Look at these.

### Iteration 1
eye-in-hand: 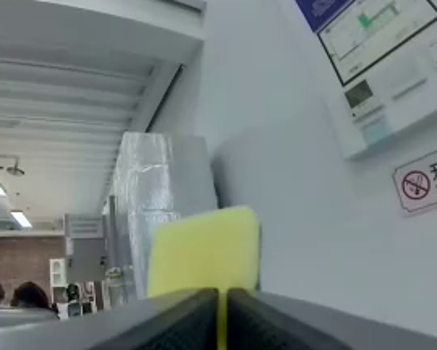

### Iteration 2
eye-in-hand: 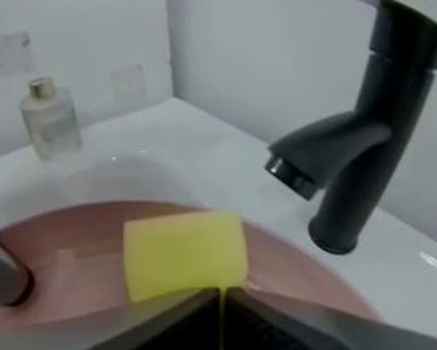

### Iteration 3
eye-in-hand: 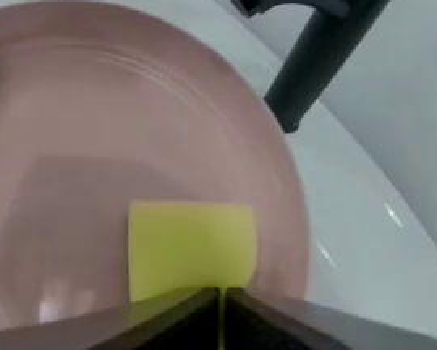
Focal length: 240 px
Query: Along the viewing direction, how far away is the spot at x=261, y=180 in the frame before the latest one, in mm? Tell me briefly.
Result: Approximately 261 mm.
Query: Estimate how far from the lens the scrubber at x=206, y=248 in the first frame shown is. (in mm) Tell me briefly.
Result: About 126 mm from the camera.
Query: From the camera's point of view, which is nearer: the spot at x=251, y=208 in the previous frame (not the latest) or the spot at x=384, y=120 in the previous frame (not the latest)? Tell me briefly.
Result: Looks like the spot at x=384, y=120 in the previous frame (not the latest).
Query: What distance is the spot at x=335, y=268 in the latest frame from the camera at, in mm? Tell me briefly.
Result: Roughly 166 mm.
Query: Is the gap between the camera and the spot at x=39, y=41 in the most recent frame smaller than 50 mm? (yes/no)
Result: no
